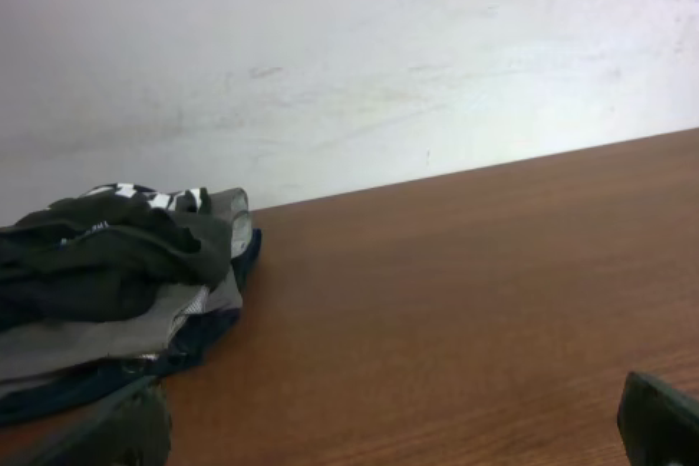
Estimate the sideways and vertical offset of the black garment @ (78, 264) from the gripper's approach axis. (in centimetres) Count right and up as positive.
-22.4, -8.9
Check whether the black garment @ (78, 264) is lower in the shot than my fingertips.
no
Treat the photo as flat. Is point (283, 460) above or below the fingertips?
below
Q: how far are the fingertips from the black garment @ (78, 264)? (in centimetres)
32.0
